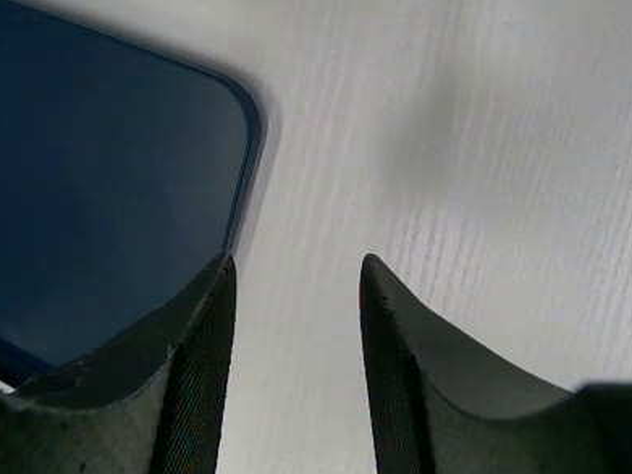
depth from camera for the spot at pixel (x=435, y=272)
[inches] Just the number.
9.4

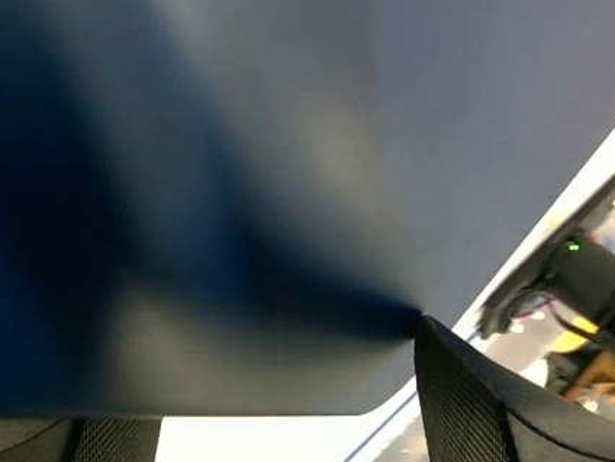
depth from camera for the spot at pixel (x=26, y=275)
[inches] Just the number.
2.7

